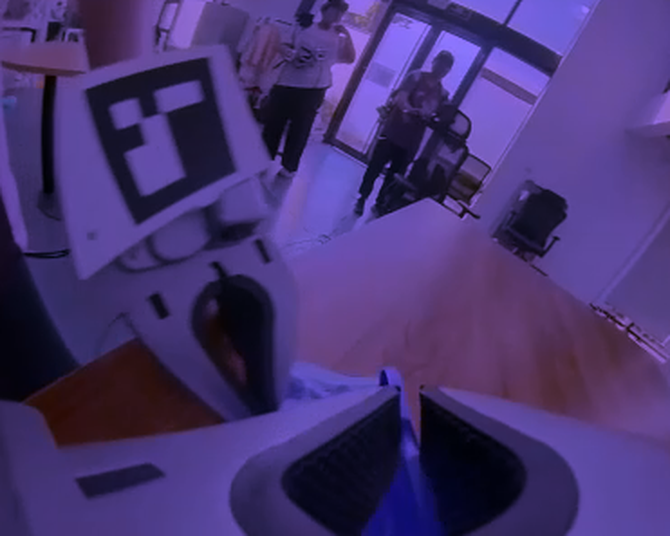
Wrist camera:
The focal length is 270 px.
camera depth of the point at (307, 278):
318 millimetres
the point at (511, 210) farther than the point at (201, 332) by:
2747 millimetres
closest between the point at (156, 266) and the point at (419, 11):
the point at (156, 266)
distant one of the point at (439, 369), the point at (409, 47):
the point at (409, 47)
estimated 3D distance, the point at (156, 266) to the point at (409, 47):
4719 millimetres
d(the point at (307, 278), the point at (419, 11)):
4771 millimetres
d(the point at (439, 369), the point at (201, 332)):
229 millimetres
